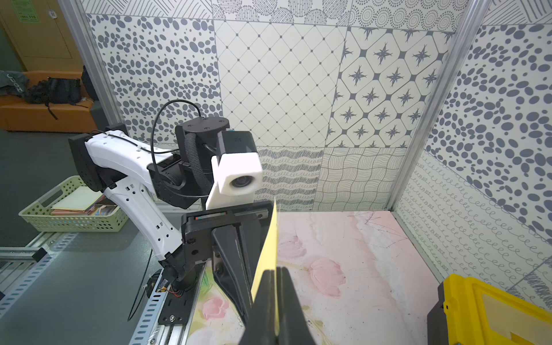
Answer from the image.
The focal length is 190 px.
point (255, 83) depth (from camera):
22.8 in
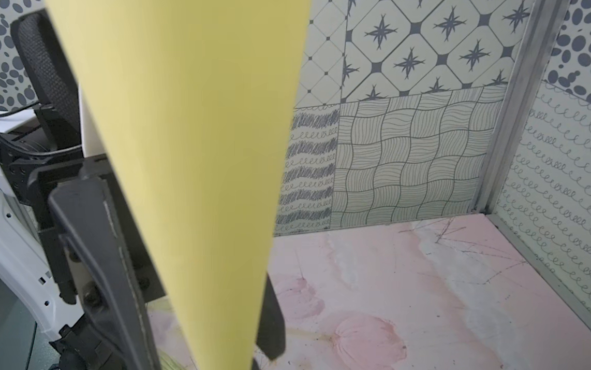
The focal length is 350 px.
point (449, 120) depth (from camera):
29.7 in
